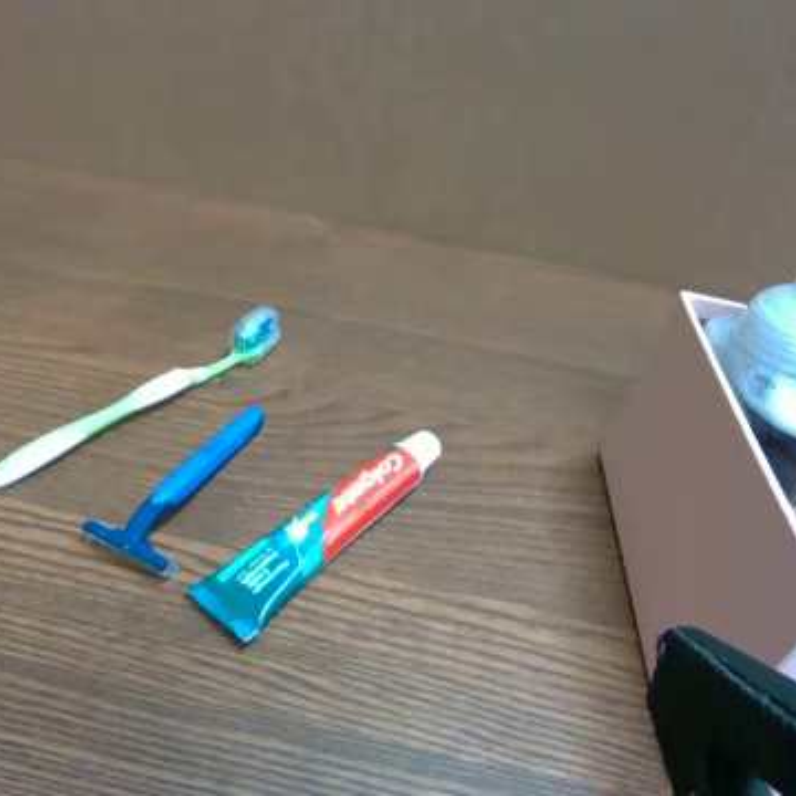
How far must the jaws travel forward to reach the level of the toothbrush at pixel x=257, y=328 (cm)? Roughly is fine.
32 cm in the pointing direction.
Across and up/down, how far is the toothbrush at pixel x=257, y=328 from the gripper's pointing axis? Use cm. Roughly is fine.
Go 3 cm left and 7 cm down.
